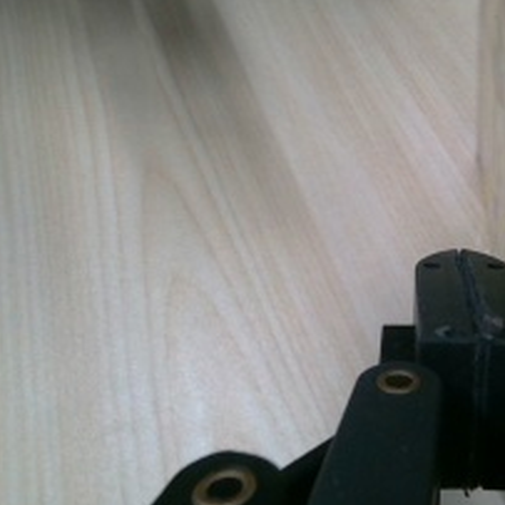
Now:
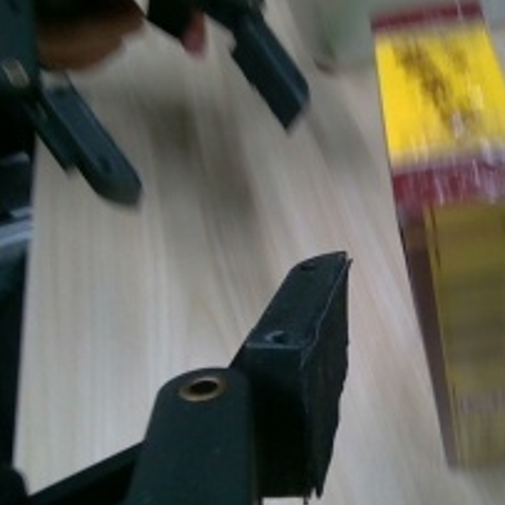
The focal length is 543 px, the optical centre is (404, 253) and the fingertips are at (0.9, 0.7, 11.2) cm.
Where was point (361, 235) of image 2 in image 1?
[374, 69]
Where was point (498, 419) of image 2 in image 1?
out of view
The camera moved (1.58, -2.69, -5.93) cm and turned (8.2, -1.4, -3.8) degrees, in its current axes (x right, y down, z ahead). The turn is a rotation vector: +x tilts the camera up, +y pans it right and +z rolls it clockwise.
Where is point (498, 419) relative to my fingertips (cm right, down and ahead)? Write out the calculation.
Same point in image 1: out of view, so can't triangulate
Depth ≈ 14.6 cm
Right of the camera = (x − centre x) × depth ÷ focal length = (498 − 404) × 14.6 ÷ 543 = 2.5 cm
Down from the camera = (y − centre y) × depth ÷ focal length = (419 − 253) × 14.6 ÷ 543 = 4.5 cm
From the fingertips = (right, down, depth) − fingertips = (2.5, 4.5, 14.6) − (0.9, 0.7, 11.2) = (1.6, 3.8, 3.4) cm
Between the fingers? no
